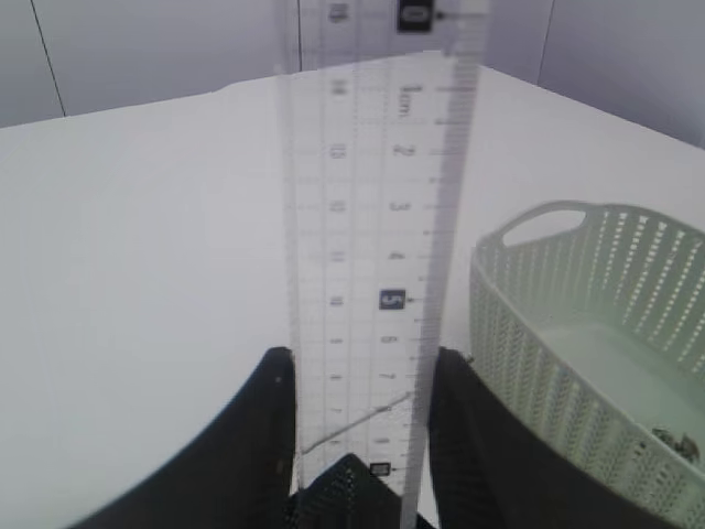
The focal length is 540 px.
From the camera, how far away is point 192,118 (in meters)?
0.686

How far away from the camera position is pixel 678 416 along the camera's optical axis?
32.7 cm

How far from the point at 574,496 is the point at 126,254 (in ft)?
1.440

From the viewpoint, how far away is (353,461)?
134mm

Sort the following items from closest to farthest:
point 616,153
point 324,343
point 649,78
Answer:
point 324,343 → point 616,153 → point 649,78

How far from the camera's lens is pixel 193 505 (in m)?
0.065

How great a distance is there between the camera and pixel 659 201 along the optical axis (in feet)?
1.778

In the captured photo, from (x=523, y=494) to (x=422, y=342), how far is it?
0.051 metres

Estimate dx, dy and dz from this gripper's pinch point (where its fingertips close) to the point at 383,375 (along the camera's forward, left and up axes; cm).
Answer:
(0.1, -0.5, 0.3)

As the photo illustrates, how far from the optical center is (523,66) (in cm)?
98.8

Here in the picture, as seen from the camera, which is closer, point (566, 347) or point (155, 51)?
point (566, 347)

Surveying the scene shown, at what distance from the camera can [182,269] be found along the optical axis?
0.434 m

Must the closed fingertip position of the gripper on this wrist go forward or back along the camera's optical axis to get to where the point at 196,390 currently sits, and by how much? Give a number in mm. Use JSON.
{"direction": "forward", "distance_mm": 216}

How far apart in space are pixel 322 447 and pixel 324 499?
1.8 cm

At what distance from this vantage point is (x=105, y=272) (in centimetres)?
42.9

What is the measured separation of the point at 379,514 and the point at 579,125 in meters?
0.659

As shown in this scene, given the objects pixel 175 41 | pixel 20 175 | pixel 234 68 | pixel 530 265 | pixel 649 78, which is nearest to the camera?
pixel 530 265

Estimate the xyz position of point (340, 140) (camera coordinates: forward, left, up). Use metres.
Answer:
(0.098, 0.002, 0.019)

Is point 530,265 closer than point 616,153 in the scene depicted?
Yes

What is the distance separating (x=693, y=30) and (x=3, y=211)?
797 mm

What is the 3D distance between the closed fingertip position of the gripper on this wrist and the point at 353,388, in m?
0.003

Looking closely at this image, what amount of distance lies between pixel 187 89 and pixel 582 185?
0.599m

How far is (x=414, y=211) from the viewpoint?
10.5cm

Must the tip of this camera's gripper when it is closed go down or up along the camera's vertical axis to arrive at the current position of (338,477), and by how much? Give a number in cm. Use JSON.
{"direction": "down", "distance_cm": 2.6}

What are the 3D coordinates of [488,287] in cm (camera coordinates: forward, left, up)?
(28.3, -7.1, -2.1)

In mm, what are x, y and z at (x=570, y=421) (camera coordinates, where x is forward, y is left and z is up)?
(248, -99, -79)

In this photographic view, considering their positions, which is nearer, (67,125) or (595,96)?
(67,125)
